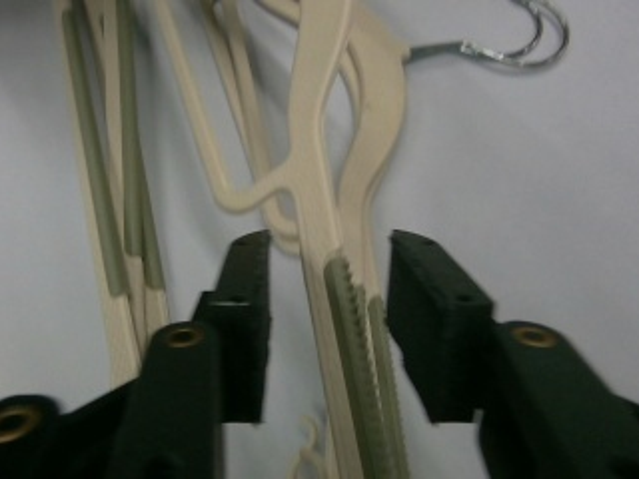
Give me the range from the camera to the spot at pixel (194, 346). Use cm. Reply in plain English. From the viewpoint of this photo, the spot at pixel (194, 346) is 7cm away.
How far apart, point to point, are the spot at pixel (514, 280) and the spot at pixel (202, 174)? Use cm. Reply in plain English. Between the spot at pixel (514, 280) and the spot at pixel (202, 174), the distance is 13cm.
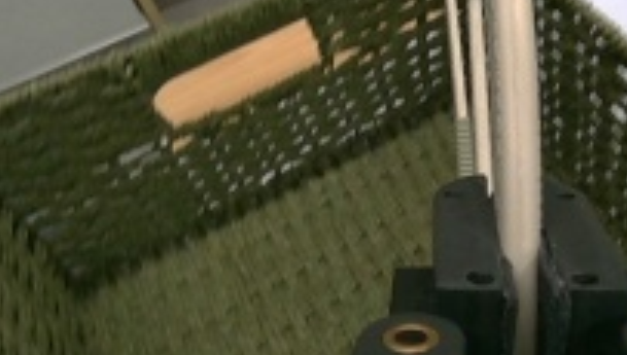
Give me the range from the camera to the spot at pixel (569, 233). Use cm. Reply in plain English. From the viewpoint of this photo, the spot at pixel (569, 233) is 9cm away.
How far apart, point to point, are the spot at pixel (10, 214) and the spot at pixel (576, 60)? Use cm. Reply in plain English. Between the spot at pixel (10, 214) and the spot at pixel (576, 60), the distance is 26cm.
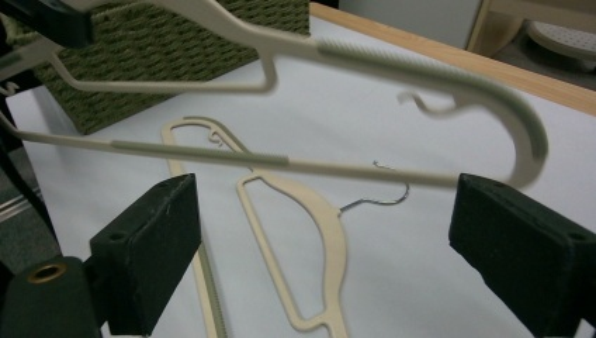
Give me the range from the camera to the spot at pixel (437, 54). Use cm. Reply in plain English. From the viewpoint of this photo, the spot at pixel (437, 54) is 49cm away.
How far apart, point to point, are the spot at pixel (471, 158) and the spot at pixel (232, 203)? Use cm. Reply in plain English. Between the spot at pixel (471, 158) and the spot at pixel (232, 203), the distance is 24cm.
